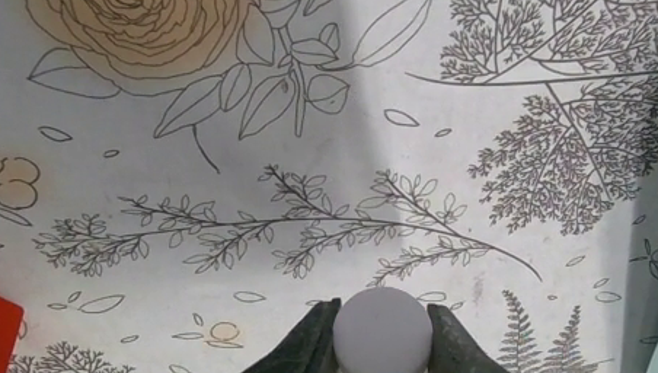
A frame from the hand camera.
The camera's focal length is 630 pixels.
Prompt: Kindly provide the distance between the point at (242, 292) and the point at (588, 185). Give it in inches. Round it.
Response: 4in

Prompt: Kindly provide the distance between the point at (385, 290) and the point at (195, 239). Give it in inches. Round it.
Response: 2in

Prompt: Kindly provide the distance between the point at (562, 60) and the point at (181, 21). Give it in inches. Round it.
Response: 3in

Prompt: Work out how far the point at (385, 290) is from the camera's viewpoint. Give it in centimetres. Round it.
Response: 12cm

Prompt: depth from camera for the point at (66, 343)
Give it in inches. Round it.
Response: 7in

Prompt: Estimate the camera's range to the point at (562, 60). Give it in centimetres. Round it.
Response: 14cm

